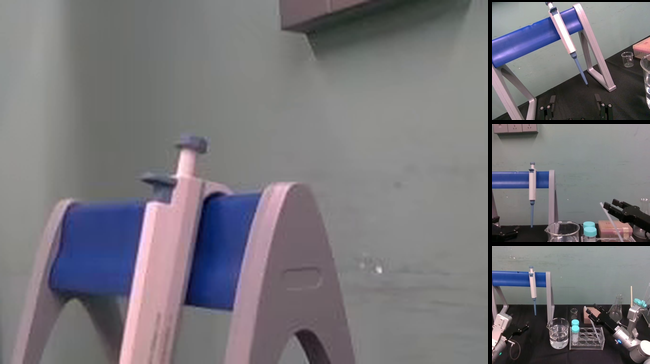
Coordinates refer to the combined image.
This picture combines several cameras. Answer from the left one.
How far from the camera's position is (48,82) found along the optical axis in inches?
61.62

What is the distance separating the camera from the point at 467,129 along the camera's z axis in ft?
2.467

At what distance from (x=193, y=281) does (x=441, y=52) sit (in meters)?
0.453

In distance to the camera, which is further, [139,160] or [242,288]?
[139,160]

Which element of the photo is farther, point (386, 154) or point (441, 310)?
point (386, 154)

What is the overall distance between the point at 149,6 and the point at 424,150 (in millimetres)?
614

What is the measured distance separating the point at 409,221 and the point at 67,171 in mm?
868

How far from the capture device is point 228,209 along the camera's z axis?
443mm

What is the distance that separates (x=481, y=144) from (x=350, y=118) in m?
0.189

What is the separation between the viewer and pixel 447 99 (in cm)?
77.3

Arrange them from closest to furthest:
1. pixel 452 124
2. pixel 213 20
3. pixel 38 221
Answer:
1. pixel 452 124
2. pixel 213 20
3. pixel 38 221

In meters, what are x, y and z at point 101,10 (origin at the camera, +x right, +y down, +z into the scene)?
(-0.240, -0.291, 1.381)

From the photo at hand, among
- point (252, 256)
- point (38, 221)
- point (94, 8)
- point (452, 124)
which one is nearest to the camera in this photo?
point (252, 256)

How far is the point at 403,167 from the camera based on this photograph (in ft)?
2.690

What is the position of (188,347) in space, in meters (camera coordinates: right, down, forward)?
(-0.086, 0.260, 1.168)

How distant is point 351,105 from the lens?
88.4 centimetres

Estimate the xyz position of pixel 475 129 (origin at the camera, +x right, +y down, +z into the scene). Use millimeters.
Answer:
(233, -53, 743)

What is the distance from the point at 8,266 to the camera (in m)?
1.770

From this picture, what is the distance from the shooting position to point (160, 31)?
4.016ft

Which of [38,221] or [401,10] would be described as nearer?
[401,10]

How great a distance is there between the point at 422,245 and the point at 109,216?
1.216ft

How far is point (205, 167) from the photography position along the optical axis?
44.26 inches

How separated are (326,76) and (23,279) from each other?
103.0 centimetres
